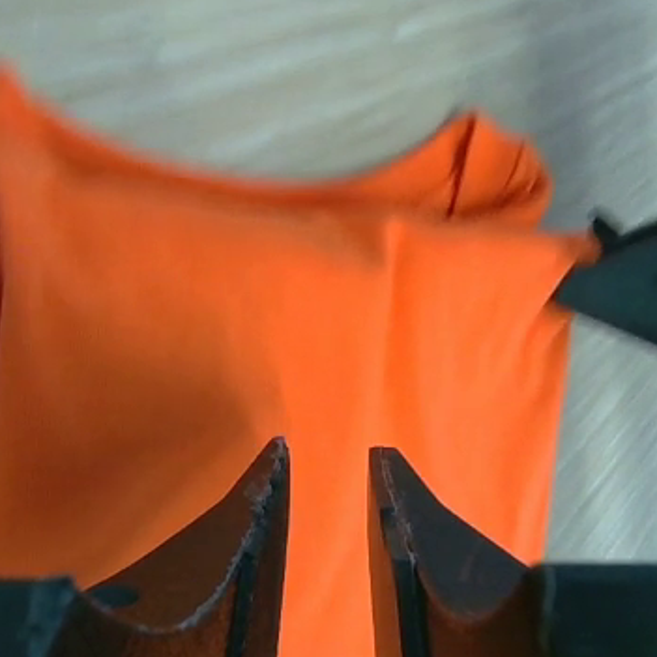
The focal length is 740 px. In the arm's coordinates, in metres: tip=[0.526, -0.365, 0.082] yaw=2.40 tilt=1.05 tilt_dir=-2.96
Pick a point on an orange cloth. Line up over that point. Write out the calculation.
Orange cloth: pixel (216, 339)
Spot straight below the gripper: (219, 426)
Error right in the image ~ 0.000 m
Error up in the image ~ 0.021 m
Image right, in the arm's axes = (cos(yaw), sin(yaw)) = (cos(2.40), sin(2.40)) = (-0.737, 0.675)
Image up, in the arm's axes = (-sin(yaw), cos(yaw)) = (-0.675, -0.737)
Move = error right * image right + error up * image up = 0.000 * (-0.737, 0.675) + 0.021 * (-0.675, -0.737) = (-0.014, -0.015) m
Goal = tip + move = (0.526, -0.365) + (-0.014, -0.015) = (0.512, -0.380) m
Length of the move = sqrt((-0.014)**2 + (-0.015)**2) = 0.021 m
Lined up before moving (within 0.02 m)? 0.021 >= 0.02, so no
